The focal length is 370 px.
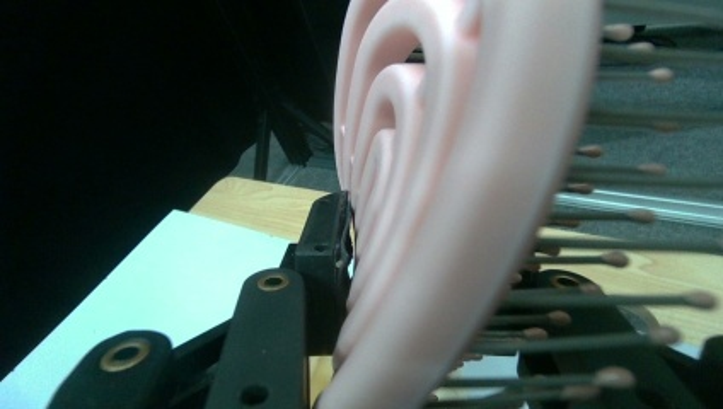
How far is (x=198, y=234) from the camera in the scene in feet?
1.597

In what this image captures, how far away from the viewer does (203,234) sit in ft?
1.587

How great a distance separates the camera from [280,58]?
4.603 feet

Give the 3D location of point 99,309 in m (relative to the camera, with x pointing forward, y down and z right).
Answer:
(0.440, 0.126, -0.312)

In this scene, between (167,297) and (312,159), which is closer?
(167,297)

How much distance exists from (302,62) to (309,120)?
243mm

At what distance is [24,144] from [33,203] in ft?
0.433

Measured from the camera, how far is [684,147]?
1.170 meters

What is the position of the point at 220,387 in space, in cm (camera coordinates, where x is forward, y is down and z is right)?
(5.0, 2.5, -1.9)

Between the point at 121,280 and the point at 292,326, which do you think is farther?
the point at 121,280

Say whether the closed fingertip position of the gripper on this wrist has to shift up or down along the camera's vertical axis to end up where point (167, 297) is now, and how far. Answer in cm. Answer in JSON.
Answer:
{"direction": "down", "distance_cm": 10.0}

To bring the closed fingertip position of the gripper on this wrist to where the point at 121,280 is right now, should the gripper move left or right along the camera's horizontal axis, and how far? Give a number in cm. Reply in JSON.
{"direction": "left", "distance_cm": 31.1}

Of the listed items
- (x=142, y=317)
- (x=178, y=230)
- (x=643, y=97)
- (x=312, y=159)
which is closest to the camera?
(x=142, y=317)

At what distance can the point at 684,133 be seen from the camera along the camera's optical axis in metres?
1.202

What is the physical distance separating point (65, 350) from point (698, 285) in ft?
2.013

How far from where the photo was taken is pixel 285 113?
4.978 feet

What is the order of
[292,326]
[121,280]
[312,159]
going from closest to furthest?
[292,326], [121,280], [312,159]

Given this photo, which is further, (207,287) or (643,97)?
(643,97)

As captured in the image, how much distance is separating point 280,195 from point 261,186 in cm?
4.8

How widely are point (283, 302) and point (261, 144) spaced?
1530mm

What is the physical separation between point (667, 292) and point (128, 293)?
0.548m

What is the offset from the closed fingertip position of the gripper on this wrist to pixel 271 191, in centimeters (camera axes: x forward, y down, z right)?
(42.9, -2.4, -13.8)

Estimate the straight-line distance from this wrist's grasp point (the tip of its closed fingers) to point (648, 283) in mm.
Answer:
301

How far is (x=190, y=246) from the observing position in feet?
1.556

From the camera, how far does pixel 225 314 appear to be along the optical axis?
38.0cm

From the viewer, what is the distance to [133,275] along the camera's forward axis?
0.465m

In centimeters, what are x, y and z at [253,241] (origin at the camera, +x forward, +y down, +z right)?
(44.7, 4.5, -13.0)
